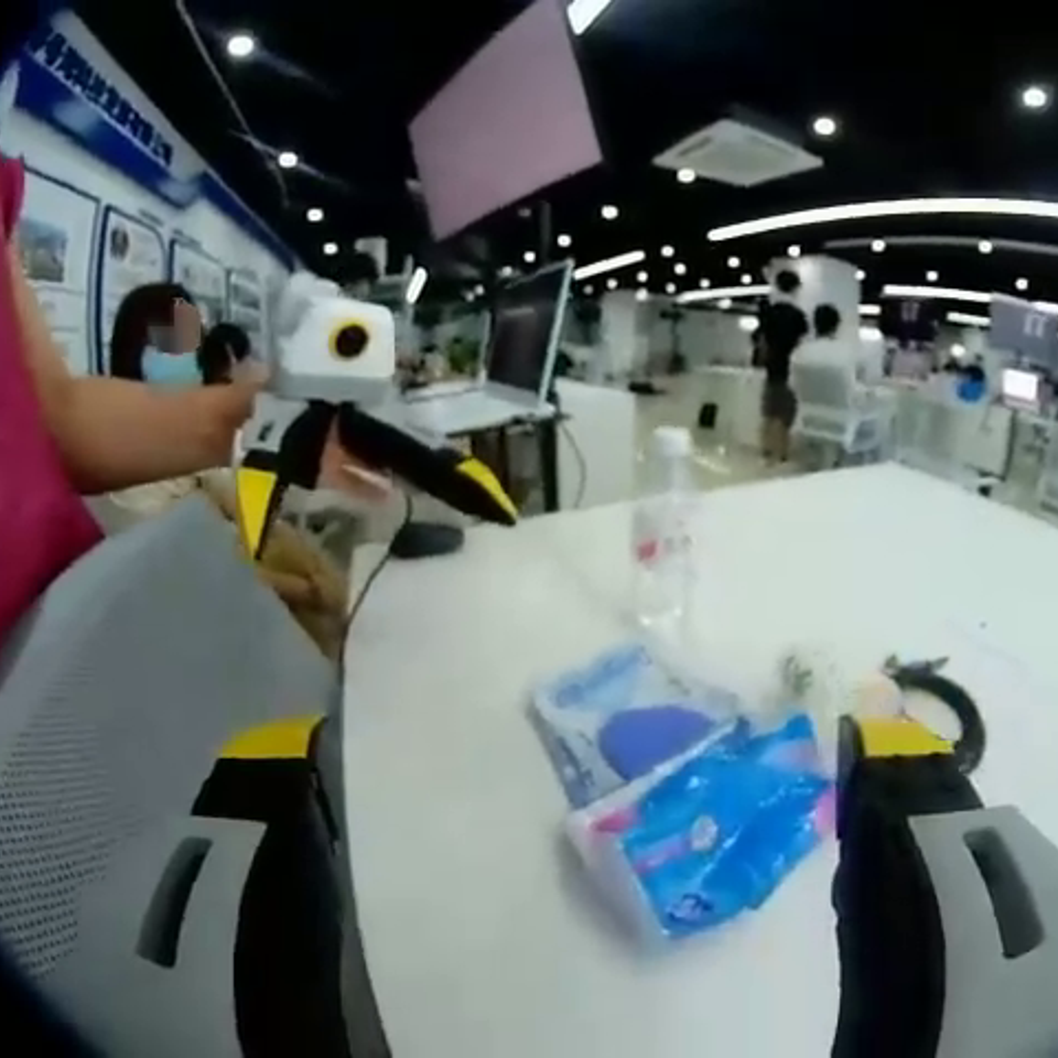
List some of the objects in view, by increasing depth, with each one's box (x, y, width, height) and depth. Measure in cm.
1. blue plastic package: [591, 716, 240, 223], 17.8 cm
2. white blue packet: [531, 641, 210, 166], 29.5 cm
3. clear plastic bottle: [633, 425, 64, 219], 37.9 cm
4. black computer mouse: [390, 520, 75, 40], 56.5 cm
5. laptop: [406, 262, 167, 174], 79.7 cm
6. white ceiling air conditioner: [655, 117, 167, 70], 238.6 cm
7. white office chair: [791, 364, 93, 94], 264.3 cm

